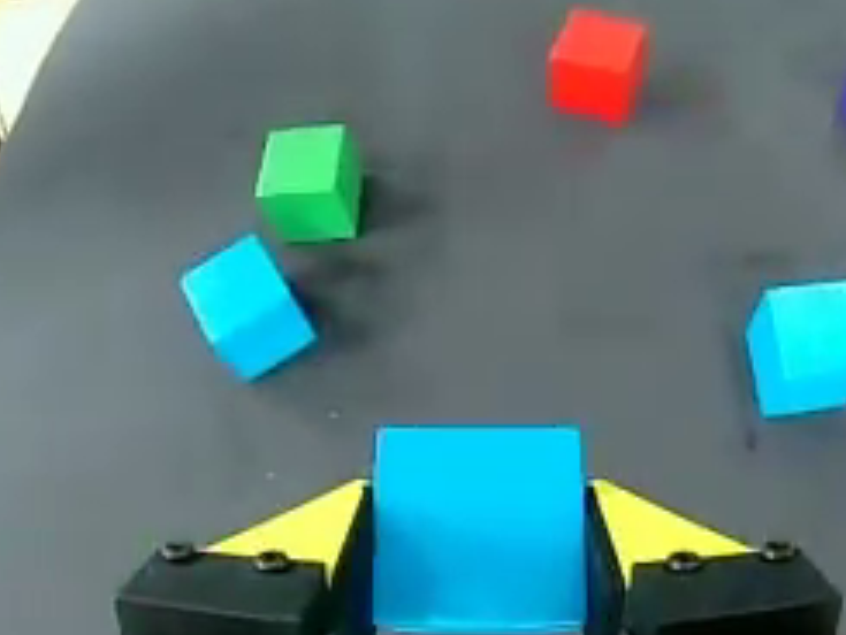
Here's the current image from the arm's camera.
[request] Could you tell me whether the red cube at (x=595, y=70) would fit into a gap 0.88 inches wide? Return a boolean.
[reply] false
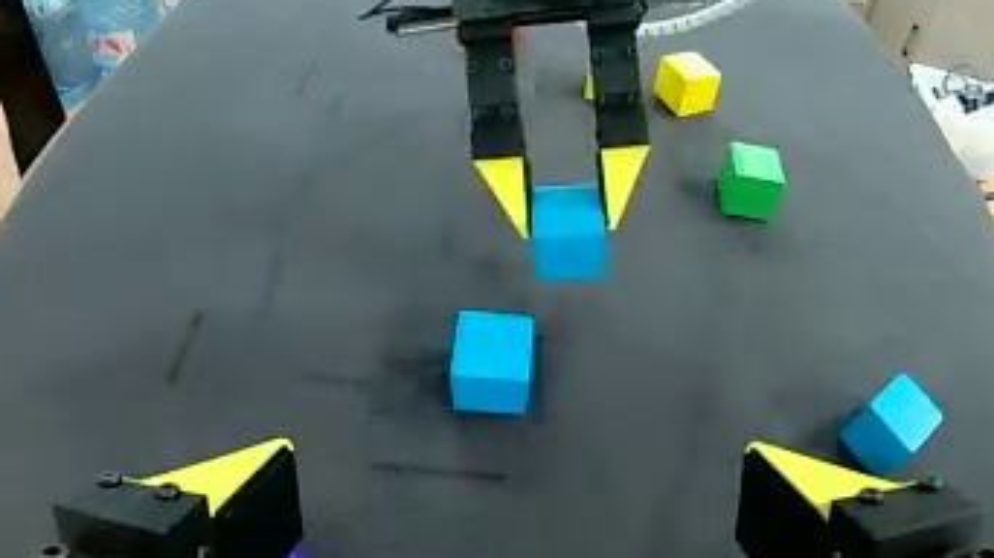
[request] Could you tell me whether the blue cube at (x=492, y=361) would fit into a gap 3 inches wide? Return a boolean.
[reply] true
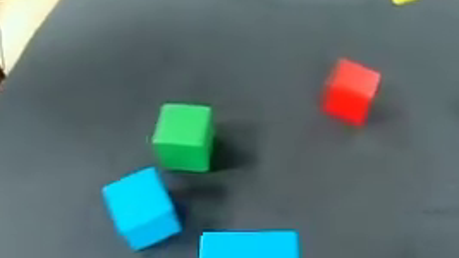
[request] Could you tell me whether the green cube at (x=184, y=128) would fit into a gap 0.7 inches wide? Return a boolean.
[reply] false
